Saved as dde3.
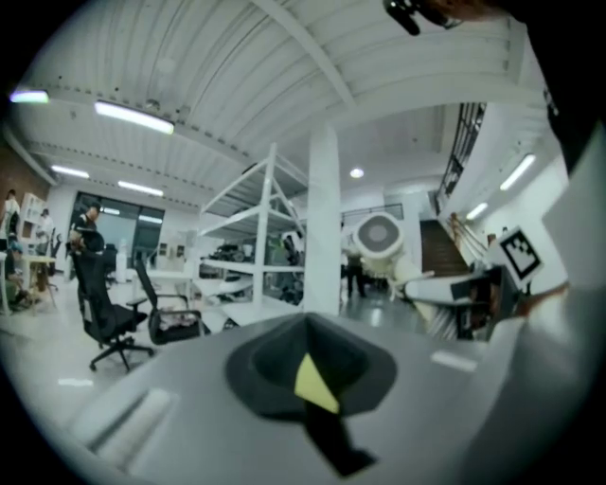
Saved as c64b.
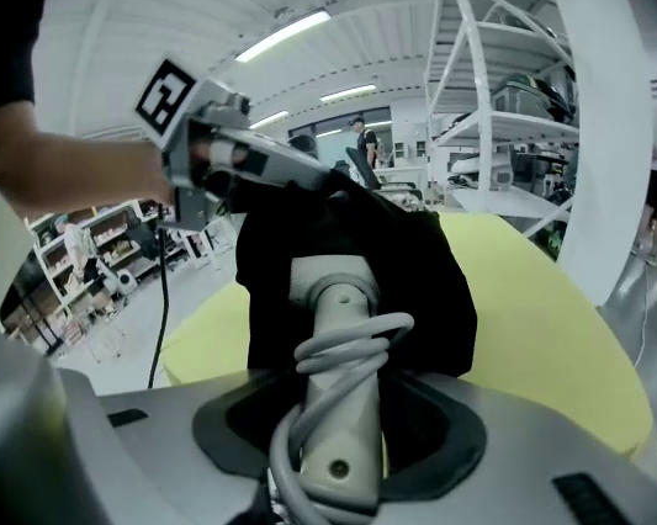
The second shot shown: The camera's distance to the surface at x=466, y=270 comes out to 0.26m.
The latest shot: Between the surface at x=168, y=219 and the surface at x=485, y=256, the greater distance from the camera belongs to the surface at x=485, y=256.
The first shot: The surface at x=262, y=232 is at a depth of 0.92m.
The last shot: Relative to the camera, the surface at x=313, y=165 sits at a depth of 0.15m.
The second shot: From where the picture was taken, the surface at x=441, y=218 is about 0.49m away.
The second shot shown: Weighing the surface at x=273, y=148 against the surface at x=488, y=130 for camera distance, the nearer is the surface at x=273, y=148.
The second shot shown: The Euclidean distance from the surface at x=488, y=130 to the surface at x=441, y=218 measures 0.46m.
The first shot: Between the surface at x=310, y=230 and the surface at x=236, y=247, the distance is 1.20m.
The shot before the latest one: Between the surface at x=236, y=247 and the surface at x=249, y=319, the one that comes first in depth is the surface at x=249, y=319.
